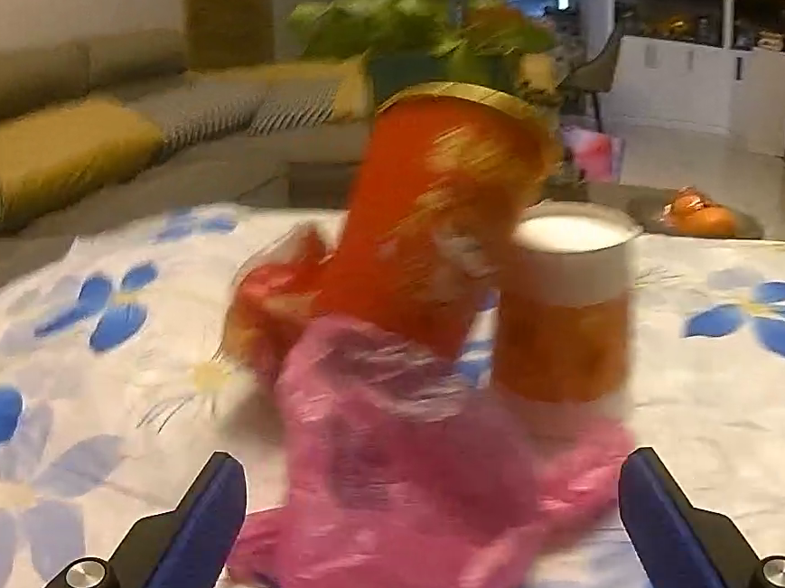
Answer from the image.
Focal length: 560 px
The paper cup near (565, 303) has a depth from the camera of 198 millimeters.
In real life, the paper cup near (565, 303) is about 96 millimeters long.
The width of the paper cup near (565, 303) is 51 millimeters.
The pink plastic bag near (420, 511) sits 144 millimeters from the camera.
